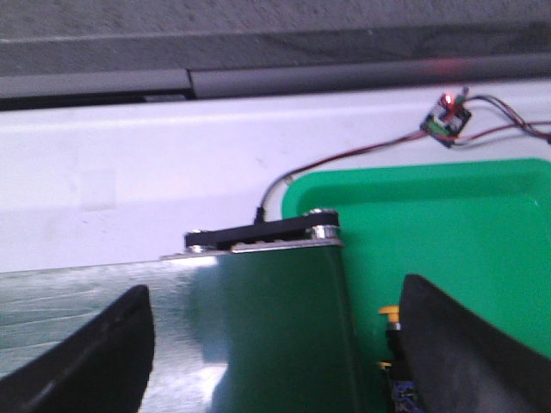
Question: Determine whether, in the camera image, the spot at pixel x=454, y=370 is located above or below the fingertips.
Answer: below

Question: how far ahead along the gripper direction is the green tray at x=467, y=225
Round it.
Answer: 25 centimetres

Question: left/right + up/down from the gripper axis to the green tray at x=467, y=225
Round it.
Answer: right 17 centimetres, then down 8 centimetres

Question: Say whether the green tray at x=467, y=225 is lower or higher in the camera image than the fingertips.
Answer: higher

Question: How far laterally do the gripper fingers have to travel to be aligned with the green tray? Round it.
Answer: right 17 centimetres

